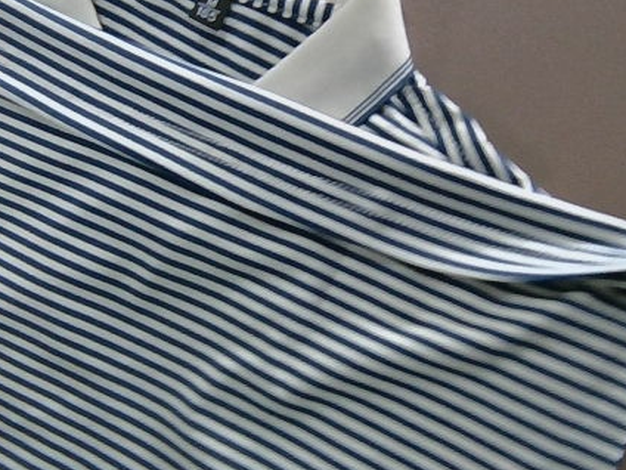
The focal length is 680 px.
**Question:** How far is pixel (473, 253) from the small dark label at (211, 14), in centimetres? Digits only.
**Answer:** 14.6

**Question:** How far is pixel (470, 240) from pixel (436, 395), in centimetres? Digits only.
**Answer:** 5.9

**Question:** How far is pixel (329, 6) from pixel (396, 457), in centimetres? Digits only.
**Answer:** 17.5

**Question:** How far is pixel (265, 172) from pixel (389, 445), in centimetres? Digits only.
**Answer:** 11.5

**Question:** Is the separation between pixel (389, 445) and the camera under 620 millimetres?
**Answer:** yes

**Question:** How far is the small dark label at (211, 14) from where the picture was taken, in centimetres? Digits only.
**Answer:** 28.8

